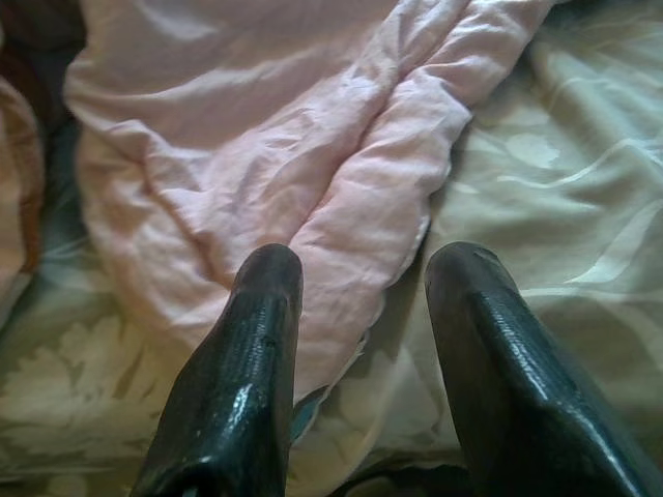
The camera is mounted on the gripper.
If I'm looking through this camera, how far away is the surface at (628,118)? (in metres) 0.238m
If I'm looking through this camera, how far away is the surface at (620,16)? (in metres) 0.307m
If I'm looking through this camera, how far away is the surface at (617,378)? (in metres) 0.193m
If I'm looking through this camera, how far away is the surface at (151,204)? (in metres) 0.186m
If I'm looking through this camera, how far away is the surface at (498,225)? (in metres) 0.206m
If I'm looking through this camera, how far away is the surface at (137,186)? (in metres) 0.189m
